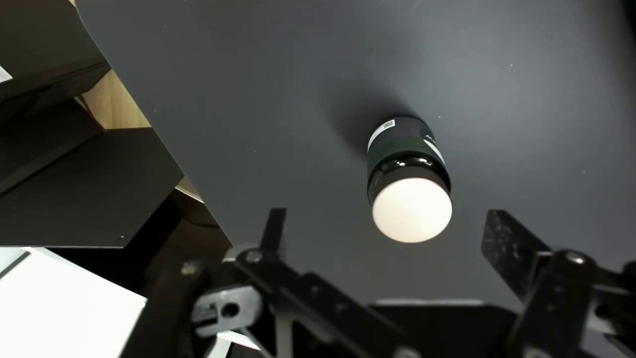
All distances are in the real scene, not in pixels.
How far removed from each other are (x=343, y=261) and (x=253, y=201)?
132mm

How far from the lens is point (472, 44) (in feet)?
1.010

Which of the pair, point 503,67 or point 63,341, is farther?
point 63,341

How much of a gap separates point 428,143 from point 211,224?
1150 millimetres

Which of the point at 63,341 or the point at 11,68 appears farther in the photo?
the point at 63,341

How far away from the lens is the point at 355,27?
31.2 centimetres

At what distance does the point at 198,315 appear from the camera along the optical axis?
0.324 ft

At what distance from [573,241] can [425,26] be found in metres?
0.280

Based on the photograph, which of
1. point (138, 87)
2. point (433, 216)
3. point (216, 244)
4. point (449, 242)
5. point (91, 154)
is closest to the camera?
point (433, 216)

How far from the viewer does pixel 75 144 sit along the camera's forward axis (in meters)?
1.124

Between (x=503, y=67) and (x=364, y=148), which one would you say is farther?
(x=364, y=148)

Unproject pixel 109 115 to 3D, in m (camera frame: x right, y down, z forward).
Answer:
(-0.719, -0.224, 1.243)

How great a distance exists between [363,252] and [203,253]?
36.22 inches

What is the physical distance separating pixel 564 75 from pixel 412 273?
0.259 meters

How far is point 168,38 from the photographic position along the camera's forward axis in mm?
336

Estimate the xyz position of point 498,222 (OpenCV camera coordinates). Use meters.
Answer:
(0.071, 0.017, 0.146)

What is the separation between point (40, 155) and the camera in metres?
1.006

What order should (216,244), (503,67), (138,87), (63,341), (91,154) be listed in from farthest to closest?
(216,244) > (91,154) > (63,341) > (138,87) > (503,67)

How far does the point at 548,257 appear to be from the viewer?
12.0 cm

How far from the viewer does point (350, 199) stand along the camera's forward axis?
1.307 feet

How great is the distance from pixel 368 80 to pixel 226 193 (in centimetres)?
20.1

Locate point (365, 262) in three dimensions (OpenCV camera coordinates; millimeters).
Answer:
(55, 99, 440)

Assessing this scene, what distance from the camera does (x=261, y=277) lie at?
10.4 centimetres
